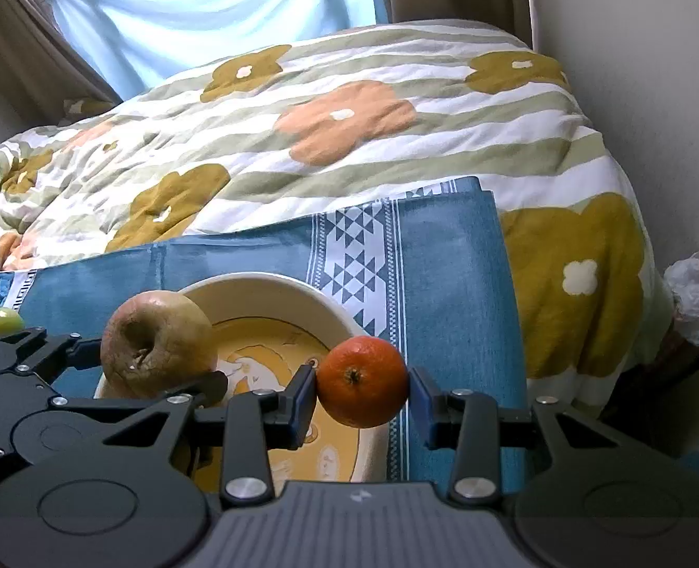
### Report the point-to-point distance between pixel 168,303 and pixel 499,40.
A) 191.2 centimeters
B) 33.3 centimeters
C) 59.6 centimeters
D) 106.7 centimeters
D

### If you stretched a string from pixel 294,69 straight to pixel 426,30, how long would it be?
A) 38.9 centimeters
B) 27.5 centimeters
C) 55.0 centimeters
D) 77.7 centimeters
A

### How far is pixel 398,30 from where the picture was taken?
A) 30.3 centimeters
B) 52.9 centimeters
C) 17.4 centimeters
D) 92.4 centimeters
D

